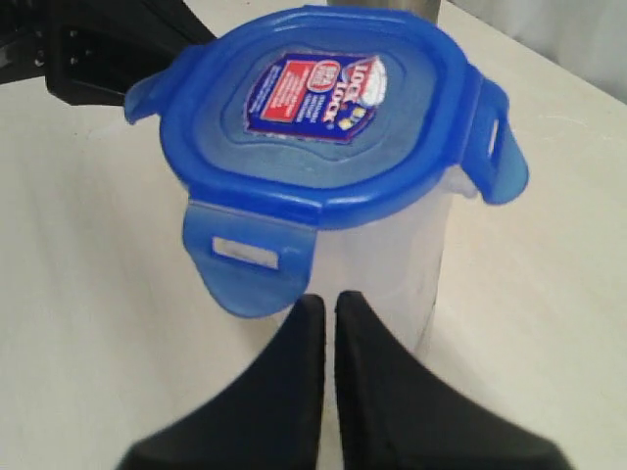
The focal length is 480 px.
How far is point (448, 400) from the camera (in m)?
0.068
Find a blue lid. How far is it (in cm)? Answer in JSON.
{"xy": [318, 117], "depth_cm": 11.9}
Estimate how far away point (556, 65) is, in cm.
40.6
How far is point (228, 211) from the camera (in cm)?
11.3
